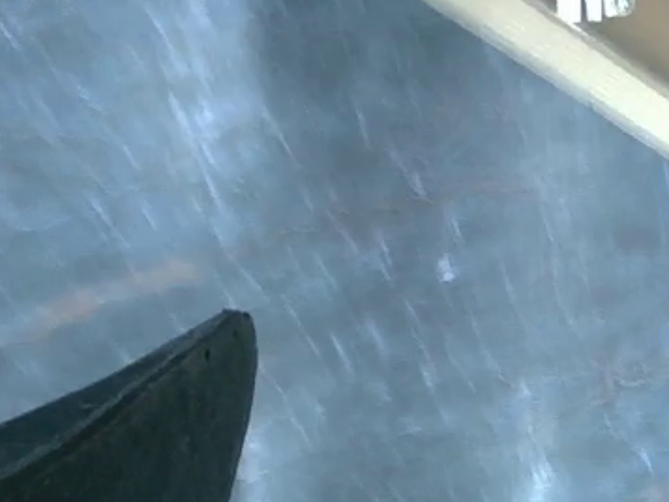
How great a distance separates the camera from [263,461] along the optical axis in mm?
305

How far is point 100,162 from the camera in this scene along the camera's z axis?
0.253 meters

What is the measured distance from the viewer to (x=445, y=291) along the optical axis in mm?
272

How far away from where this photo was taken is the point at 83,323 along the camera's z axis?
27.8 cm

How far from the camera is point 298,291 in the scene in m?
0.272

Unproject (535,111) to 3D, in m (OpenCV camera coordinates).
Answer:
(0.062, -0.043, 0.243)

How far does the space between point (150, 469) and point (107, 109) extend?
157 millimetres

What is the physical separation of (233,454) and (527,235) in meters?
0.150

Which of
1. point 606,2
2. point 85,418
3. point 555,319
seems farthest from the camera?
point 555,319

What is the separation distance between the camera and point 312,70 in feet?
0.783

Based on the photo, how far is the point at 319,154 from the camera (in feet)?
0.822

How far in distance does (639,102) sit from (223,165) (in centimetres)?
12.9

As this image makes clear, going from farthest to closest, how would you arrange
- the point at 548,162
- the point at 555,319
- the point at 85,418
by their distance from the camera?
the point at 555,319
the point at 548,162
the point at 85,418

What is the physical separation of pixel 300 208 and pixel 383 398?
7.9 cm

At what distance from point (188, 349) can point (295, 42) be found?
132mm

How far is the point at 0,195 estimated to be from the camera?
0.258 m

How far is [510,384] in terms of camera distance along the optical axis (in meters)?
0.290

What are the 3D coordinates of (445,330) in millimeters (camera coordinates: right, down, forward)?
(39, 27, 280)

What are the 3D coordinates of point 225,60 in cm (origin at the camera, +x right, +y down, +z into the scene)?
(-2.9, -5.4, 23.8)

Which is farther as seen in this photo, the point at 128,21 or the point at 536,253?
the point at 536,253

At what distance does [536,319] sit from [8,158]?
0.171m

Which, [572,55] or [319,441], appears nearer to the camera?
[572,55]

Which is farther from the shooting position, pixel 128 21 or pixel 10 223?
pixel 10 223
